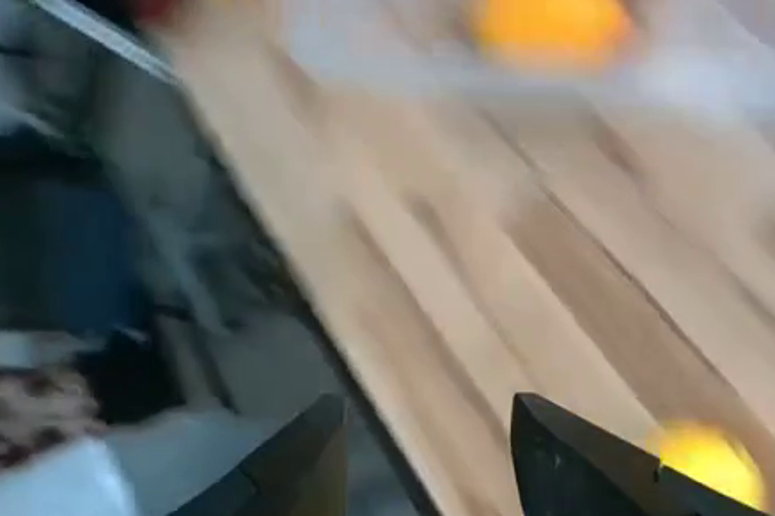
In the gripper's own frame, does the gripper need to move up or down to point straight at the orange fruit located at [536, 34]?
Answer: In the gripper's frame, pointing straight at the orange fruit located at [536, 34] requires the gripper to move up.
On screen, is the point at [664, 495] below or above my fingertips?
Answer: The point at [664, 495] appears below the fingertips in the picture.
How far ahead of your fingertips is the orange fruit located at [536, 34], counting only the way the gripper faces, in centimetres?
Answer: 23.2 centimetres in the pointing direction.
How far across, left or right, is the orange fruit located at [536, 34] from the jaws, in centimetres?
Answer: Roughly 6.5 centimetres to the right for the orange fruit located at [536, 34].
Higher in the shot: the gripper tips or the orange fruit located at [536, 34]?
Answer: In the shot, the orange fruit located at [536, 34] appears higher than the gripper tips.
